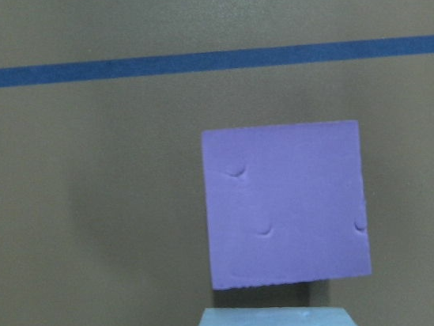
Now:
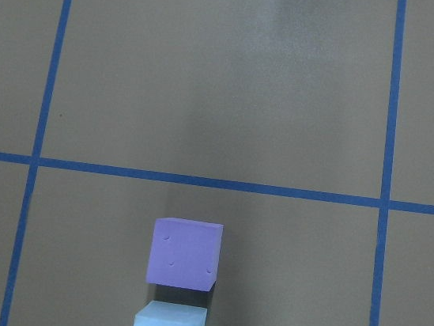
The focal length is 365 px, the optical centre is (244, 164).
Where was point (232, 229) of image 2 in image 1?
hidden
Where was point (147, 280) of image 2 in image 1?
[214, 284]
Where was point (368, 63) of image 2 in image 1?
out of view
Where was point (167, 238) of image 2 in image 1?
[239, 172]
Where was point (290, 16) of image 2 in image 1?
out of view
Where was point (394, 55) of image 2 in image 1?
out of view
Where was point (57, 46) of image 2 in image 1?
out of view
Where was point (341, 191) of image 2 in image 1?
out of view
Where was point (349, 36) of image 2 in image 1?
out of view
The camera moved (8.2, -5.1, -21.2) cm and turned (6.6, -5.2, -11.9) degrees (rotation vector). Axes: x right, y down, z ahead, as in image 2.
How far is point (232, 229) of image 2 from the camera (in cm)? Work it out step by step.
In image 1: hidden, so can't triangulate
Estimated depth: about 40.4 cm
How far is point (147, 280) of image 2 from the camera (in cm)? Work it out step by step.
In image 1: (214, 284)
Lens distortion: small
With the camera's turn undone = (214, 284) rotated by (-6.6, 5.2, 11.9) degrees = (217, 326)
Parallax in x = 217 - 147 = 70 px
Pixels from centre = 217 - 244 = -27 px
Depth = (focal length * move right - pixels from centre * move ahead) / parallax = (365 * 8.2 - (-27) * (-21.2)) / 70 = (2993 - 572.4) / 70 = 2420.6 / 70 = 34.6 cm
